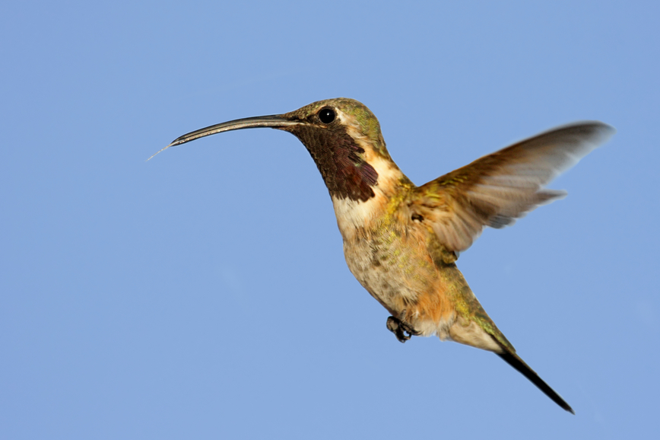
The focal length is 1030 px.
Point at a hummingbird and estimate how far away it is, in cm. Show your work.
Location: (426, 214)
Edge pixels: (192, 132), (572, 412)
Apparent span = sqrt((572 - 192)^2 + (412 - 132)^2) = 472 px
Physical span ≈ 8.0 cm
Distance from the camera = focal length * physical span / apparent span = 1030 * 8.0 / 472 = 17.5 cm
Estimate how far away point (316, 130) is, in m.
0.173
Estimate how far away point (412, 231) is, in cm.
17.4
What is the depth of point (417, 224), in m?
0.174
